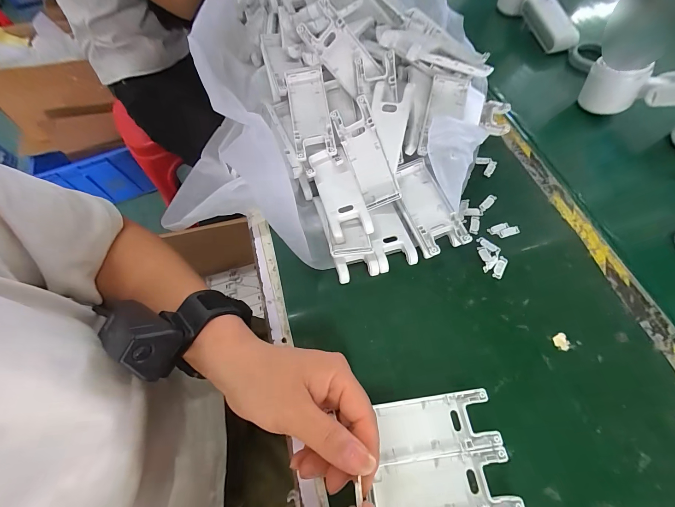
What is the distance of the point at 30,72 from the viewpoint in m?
1.028

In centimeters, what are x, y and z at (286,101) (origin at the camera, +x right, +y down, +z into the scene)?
(-5.6, -16.6, 31.9)

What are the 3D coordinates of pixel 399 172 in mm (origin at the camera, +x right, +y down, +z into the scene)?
(65, -85, 308)

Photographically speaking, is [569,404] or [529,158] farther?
[529,158]

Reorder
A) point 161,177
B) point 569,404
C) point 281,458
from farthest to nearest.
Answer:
point 161,177
point 281,458
point 569,404

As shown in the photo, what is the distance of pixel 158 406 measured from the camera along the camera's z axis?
0.242m

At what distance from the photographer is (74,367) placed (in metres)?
0.165

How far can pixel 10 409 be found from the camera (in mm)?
140

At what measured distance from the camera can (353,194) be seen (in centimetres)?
28.3

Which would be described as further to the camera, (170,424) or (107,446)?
(170,424)

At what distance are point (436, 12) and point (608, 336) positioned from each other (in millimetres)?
485

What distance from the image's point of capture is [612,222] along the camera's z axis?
43.0 cm

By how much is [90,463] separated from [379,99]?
1.120 ft

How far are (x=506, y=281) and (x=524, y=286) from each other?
18 mm

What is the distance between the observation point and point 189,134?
0.765 meters

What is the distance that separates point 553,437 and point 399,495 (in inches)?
5.02

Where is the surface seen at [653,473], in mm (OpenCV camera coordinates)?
(231, 160, 214)

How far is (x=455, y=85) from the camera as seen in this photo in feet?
1.034

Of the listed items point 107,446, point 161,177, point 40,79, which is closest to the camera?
point 107,446

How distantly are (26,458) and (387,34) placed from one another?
38.9cm

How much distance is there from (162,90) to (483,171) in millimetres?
767

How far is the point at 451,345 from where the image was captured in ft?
0.822

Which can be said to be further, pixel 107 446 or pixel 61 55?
pixel 61 55
